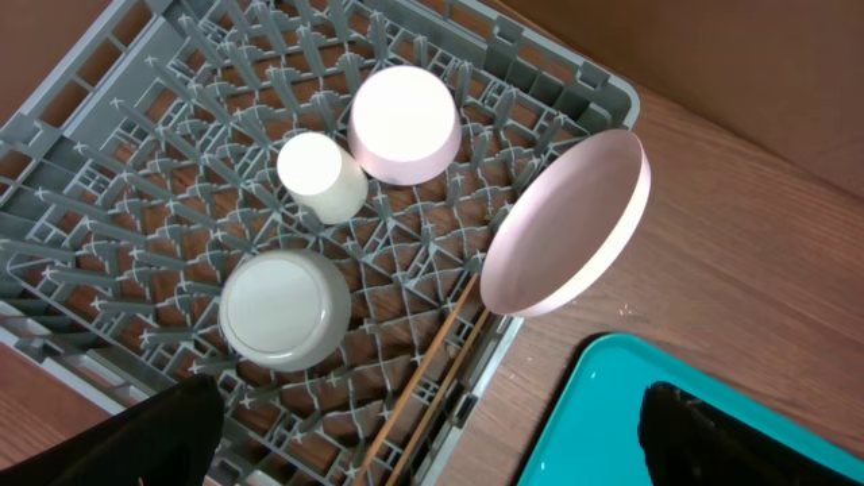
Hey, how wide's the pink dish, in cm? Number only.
10.5
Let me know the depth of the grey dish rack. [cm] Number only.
48.6
